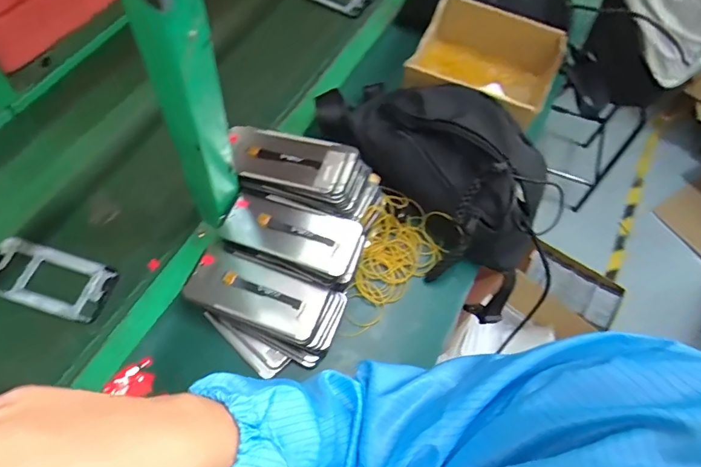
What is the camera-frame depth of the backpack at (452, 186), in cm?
56.0
